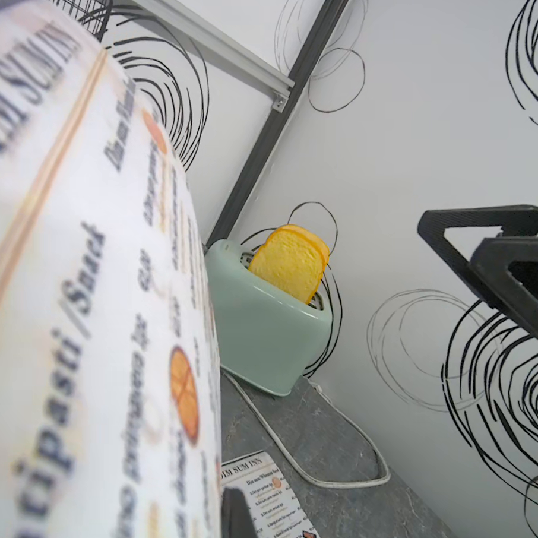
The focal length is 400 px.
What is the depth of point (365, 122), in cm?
76.1
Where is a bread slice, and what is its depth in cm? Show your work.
Pixel: (291, 260)
Edges: (264, 242), (321, 276)
Size in the image = √((321 − 264)² + (276 − 242)²) = 66 px
Real size ≈ 10.0 cm
Distance = focal length × real size ÷ size in the image = 400 × 10.0 ÷ 66 = 60.6 cm
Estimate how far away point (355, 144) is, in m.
0.774
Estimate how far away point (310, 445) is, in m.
0.619
